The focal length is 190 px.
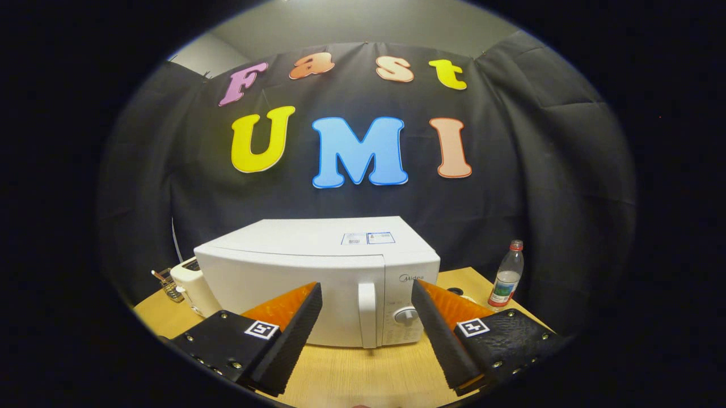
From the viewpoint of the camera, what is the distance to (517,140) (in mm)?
504

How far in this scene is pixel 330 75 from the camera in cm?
58.7

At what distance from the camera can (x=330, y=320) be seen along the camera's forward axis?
219mm

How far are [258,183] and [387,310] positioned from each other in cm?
66.9

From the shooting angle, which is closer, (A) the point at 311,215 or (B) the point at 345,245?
(B) the point at 345,245

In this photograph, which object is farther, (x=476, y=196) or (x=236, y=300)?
(x=476, y=196)

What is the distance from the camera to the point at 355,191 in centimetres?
65.3

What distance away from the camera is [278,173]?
62.8cm

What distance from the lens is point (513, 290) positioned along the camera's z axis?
0.873ft

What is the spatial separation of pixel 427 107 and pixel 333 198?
56.8 cm

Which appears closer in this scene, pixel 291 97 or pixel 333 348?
pixel 333 348

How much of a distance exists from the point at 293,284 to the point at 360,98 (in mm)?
741

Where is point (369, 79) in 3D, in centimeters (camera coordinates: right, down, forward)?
(0.4, -64.1, 59.6)

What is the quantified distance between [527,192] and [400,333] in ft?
2.181

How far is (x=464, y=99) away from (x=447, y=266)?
83.7 cm

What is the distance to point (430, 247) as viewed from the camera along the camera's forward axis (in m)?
0.233

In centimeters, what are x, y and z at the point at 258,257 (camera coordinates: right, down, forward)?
(-14.1, 6.8, 20.2)

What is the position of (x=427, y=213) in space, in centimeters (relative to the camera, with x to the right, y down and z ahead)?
(21.4, 0.8, 65.4)

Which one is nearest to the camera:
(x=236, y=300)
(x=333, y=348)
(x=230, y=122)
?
(x=236, y=300)

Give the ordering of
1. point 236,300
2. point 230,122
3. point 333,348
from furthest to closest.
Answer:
point 230,122, point 333,348, point 236,300

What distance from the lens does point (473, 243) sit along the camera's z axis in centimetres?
64.9

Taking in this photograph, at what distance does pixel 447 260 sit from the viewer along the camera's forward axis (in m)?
0.654

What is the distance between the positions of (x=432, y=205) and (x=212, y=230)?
3.107 feet
